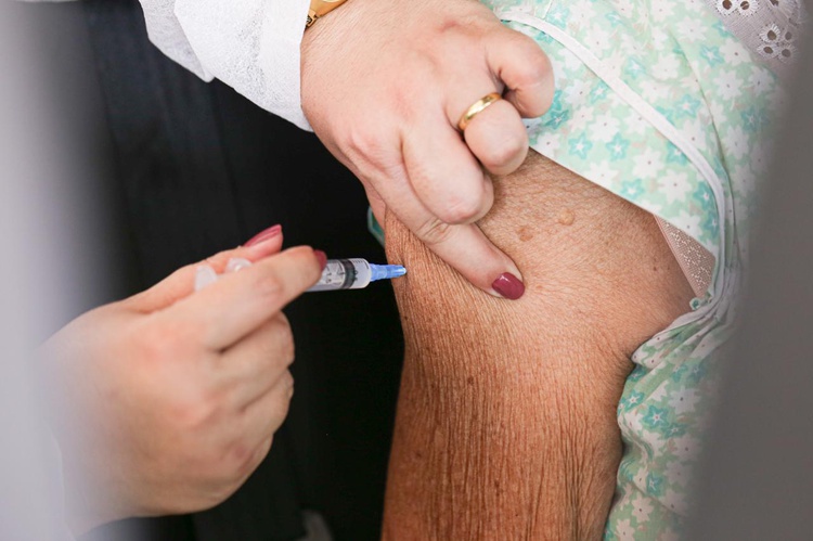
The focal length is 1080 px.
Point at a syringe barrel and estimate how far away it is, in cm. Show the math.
Pixel: (344, 275)
Endpoints: (308, 290), (370, 269)
Apparent size = √((370 − 308)² + (290 − 269)²) = 65 px
True size ≈ 2.3 cm
Depth = focal length × true size ÷ apparent size = 1080 × 2.3 ÷ 65 = 38.2 cm
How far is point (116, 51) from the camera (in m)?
0.520
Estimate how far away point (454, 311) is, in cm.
40.4
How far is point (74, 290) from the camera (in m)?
0.474
